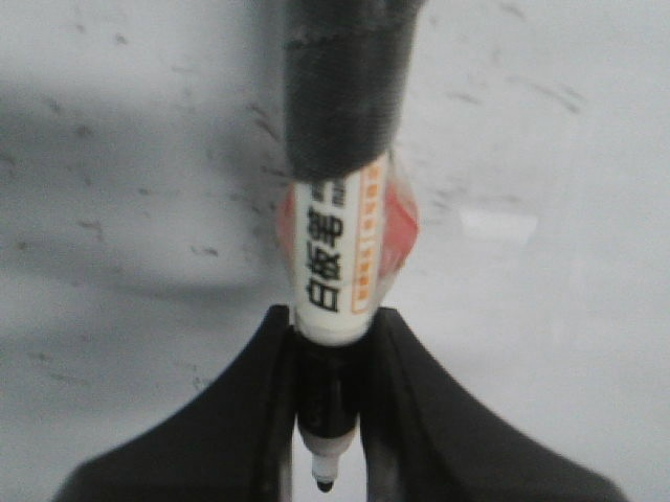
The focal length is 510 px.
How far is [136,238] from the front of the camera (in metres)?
0.14

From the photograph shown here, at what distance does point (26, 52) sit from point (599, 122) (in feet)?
0.38

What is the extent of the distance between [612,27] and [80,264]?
5.43 inches

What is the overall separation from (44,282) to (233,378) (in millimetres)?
93

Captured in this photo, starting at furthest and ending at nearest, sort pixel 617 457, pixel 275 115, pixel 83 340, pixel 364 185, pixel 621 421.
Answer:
pixel 617 457
pixel 621 421
pixel 83 340
pixel 275 115
pixel 364 185

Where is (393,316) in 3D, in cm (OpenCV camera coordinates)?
(1.2, 1.9, 11.1)

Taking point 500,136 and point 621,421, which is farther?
point 621,421

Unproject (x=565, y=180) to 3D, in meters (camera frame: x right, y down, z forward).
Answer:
(0.053, -0.011, 0.120)

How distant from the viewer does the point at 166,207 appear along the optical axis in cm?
12.7

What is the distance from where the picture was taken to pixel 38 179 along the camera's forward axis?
121 millimetres

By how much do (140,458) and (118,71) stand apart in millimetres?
75

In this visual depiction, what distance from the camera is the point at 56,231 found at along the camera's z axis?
0.437 feet

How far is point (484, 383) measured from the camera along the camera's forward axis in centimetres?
18.5

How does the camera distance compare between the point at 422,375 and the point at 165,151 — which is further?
the point at 165,151

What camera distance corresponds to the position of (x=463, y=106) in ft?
0.35

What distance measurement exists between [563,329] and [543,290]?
0.87 inches

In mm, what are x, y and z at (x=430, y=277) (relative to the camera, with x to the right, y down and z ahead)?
(27, 14, 145)

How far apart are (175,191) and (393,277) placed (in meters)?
0.06

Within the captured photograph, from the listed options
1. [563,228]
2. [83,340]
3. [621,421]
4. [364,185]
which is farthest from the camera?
[621,421]

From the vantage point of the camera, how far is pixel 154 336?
0.547 ft

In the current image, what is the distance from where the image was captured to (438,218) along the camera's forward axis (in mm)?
129

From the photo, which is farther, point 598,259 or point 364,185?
point 598,259

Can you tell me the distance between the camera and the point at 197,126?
4.37 inches
